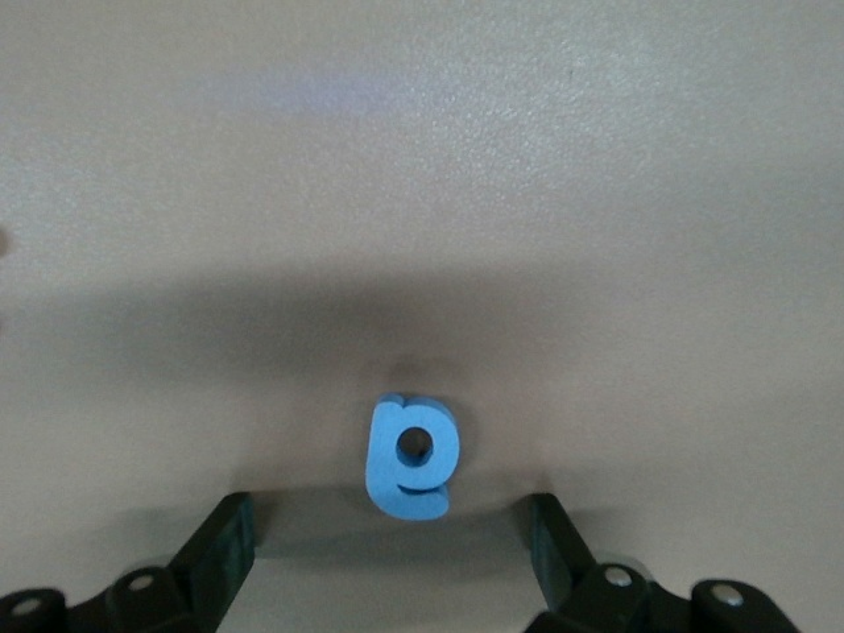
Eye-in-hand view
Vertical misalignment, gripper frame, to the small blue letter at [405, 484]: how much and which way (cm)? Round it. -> Up by 2 centimetres.
